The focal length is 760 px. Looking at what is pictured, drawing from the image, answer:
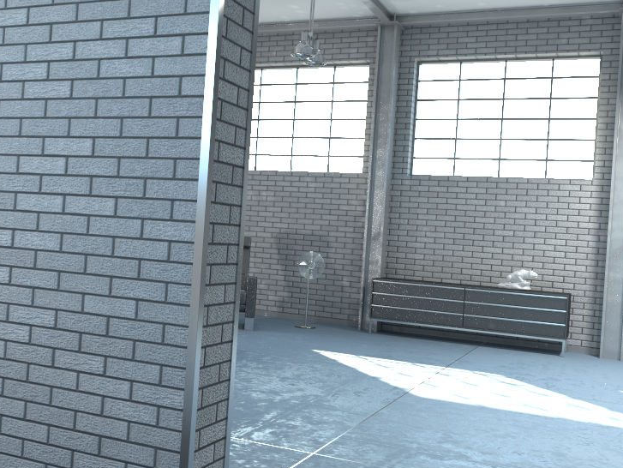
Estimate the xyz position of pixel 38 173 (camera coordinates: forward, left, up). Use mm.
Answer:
(2835, 1040, 230)

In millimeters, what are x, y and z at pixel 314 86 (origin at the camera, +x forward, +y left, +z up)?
(10522, -32, 2043)

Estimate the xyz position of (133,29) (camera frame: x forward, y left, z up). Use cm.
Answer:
(269, 64, 73)

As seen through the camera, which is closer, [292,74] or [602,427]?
[602,427]

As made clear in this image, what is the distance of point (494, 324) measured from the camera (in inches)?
349

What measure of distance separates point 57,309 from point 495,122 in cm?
775

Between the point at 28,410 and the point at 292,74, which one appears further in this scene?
the point at 292,74

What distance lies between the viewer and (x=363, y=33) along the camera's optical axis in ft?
33.0

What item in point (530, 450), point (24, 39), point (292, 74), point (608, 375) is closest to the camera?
point (24, 39)

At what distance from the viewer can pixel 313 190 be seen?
33.7 ft

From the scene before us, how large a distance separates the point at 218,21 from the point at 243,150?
19.1 inches

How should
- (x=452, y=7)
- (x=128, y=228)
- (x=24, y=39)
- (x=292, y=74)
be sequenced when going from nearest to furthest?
(x=128, y=228), (x=24, y=39), (x=452, y=7), (x=292, y=74)

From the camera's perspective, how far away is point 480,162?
381 inches

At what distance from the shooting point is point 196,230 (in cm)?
257

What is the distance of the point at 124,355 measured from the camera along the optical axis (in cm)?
267

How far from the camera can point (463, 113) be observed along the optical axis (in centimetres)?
978

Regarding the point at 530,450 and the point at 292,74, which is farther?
the point at 292,74

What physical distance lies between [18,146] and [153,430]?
1.21 m

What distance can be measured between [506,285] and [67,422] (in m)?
7.02

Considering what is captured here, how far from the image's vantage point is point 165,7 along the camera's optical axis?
2.65 m

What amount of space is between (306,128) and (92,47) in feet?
25.8

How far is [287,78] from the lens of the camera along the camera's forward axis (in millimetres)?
10671

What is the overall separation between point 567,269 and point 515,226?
772 mm
